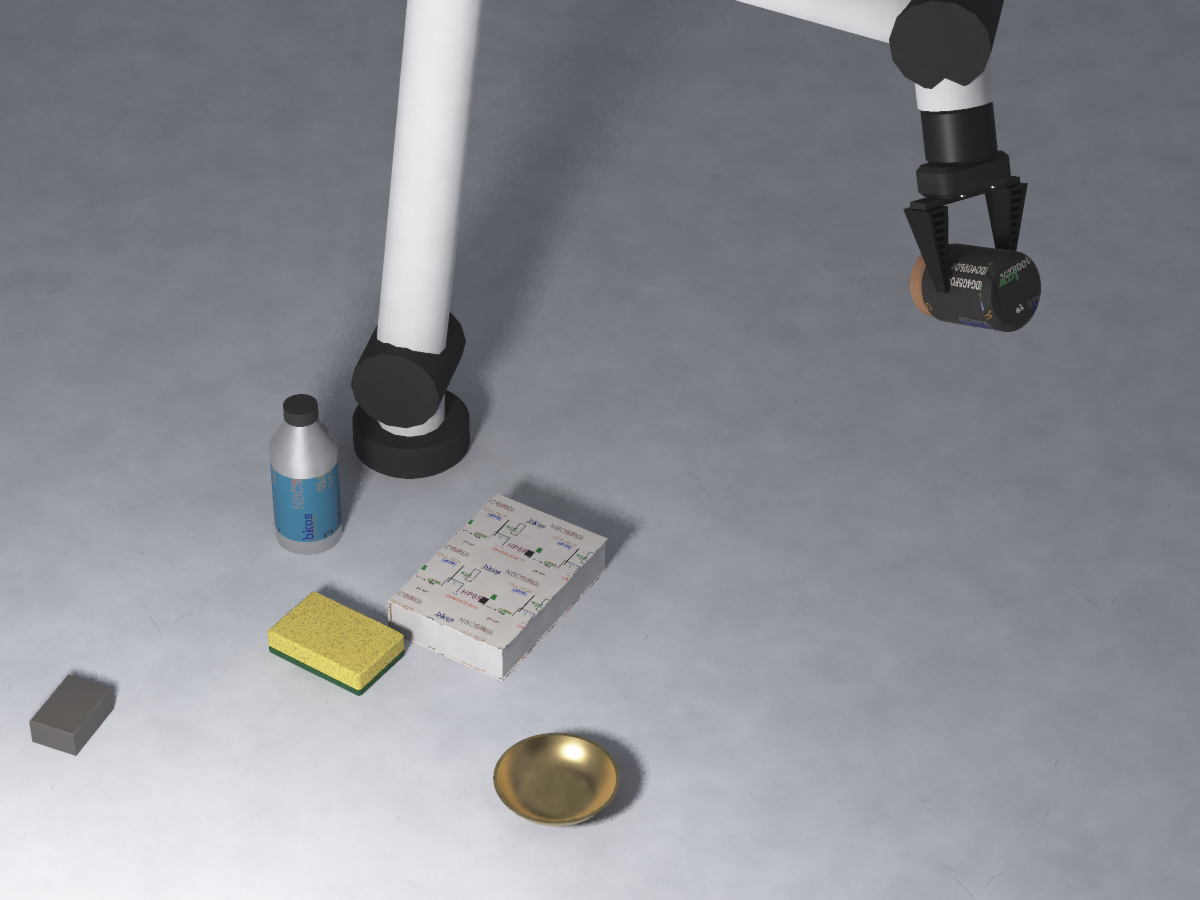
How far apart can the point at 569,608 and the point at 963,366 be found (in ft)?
1.718

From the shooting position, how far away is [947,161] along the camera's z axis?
89.26 inches

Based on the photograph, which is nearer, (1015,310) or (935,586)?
(1015,310)

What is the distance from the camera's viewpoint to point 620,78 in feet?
10.168

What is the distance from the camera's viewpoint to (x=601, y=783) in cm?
222.6

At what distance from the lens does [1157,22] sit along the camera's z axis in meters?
3.215

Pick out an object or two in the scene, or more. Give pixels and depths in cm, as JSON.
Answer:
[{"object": "book", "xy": [498, 586], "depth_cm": 237.2}, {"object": "jar", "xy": [980, 288], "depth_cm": 226.7}]

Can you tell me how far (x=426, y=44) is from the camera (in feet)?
7.437

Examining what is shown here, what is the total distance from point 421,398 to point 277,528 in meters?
0.174

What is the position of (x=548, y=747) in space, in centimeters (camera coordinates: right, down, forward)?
(-4.2, 24.3, 224.9)

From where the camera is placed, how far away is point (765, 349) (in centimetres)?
270.4

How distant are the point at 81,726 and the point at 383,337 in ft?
1.506

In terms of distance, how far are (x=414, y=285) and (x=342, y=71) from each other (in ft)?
2.445

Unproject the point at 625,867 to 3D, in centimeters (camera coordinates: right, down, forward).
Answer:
(2.0, 32.8, 216.8)

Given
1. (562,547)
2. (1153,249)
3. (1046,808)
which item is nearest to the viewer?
(1046,808)

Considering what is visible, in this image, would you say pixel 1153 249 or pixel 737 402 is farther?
pixel 1153 249

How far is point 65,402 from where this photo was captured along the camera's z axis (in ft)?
8.603

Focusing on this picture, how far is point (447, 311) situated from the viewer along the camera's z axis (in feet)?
8.100
